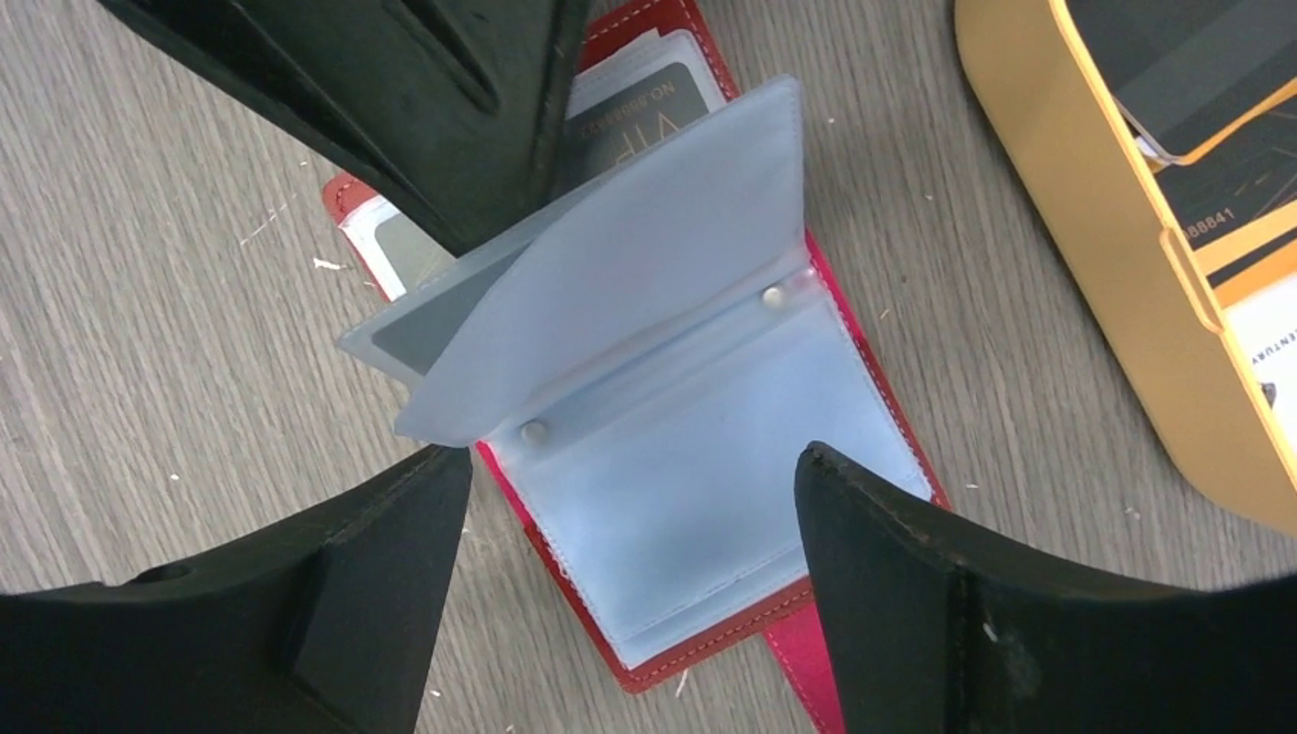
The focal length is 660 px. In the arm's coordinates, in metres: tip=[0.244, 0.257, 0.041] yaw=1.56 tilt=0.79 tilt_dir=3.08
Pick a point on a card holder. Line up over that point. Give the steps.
Card holder: at (646, 367)
Going straight down, the gripper lands at: (624, 439)
Offset right in the picture ~ 0.005 m
Offset up in the picture ~ 0.018 m
Picture right, in the arm's axes = (cos(yaw), sin(yaw)) = (cos(1.56), sin(1.56)) = (0.011, 1.000)
Picture up, in the arm's axes = (-sin(yaw), cos(yaw)) = (-1.000, 0.011)
Move = offset right * picture right + offset up * picture up = 0.005 * (0.011, 1.000) + 0.018 * (-1.000, 0.011) = (-0.018, 0.005) m
New position = tip + move = (0.244, 0.257) + (-0.018, 0.005) = (0.226, 0.262) m
Distance to move = sqrt((-0.018)**2 + 0.005**2) = 0.019 m
Lined up to begin with (within 0.02 m)? 0.019 < 0.02, so yes
